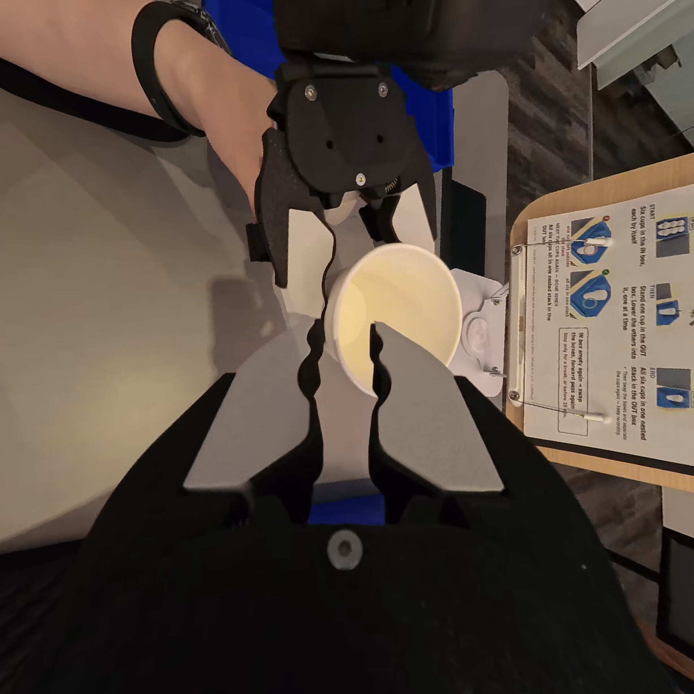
Estimate how far from the lens point (x=196, y=223) is. Answer in m.
0.331
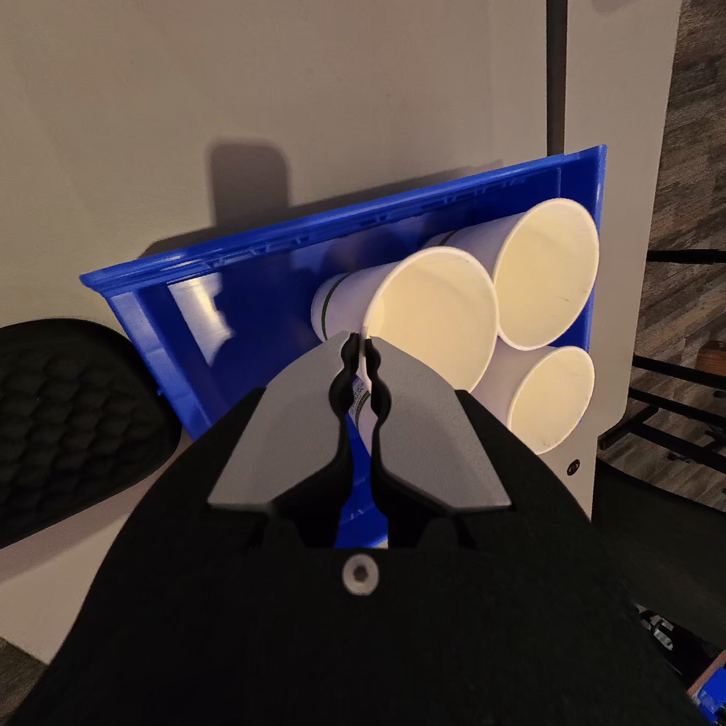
Estimate how far from the lens point (x=420, y=348) is. Answer in m.
0.193
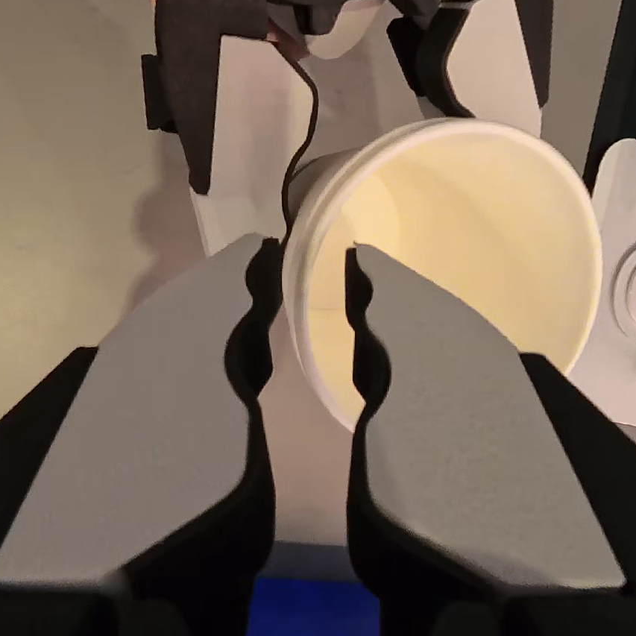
Estimate how far from the lens point (x=443, y=536) is. Answer in m.
0.068
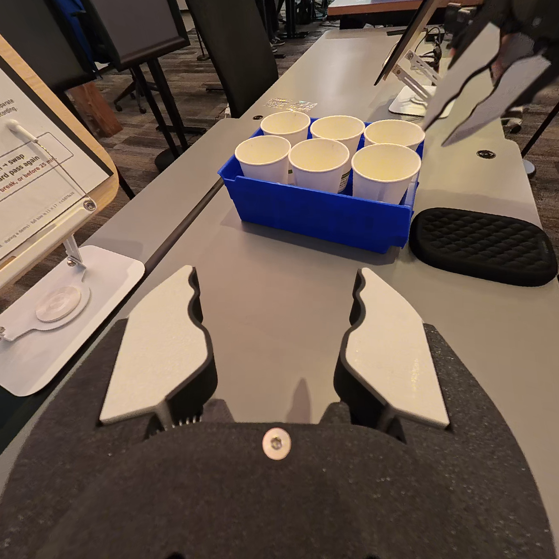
Estimate how far from the lens point (x=405, y=353) is. Answer in m.
0.075
